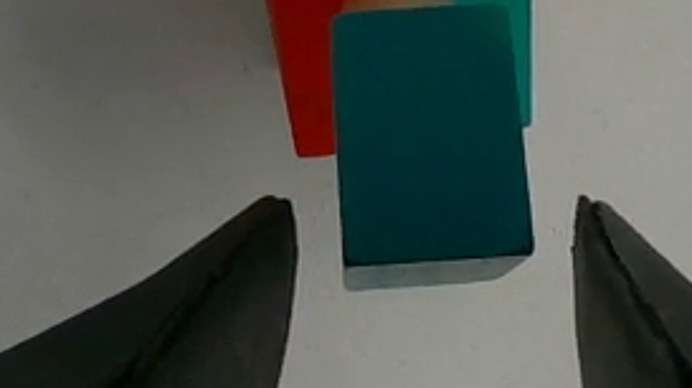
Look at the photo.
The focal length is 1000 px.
**Width across the teal block @ (x=427, y=92), please. (in cm)**
2.5 cm

**The length of the teal block @ (x=427, y=92) is what, in cm?**
3.8 cm

**Give me the depth of the teal block @ (x=427, y=92). (in cm)**
13.5 cm

